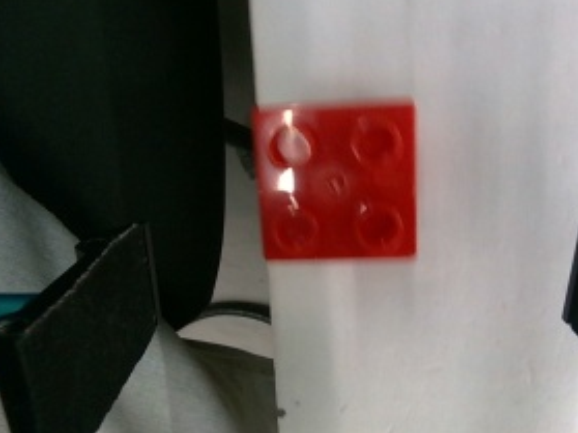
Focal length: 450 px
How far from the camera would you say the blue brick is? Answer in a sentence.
No blue brick in view, so I can't say.
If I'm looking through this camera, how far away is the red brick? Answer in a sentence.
The camera is separated from the red brick by 9 cm.
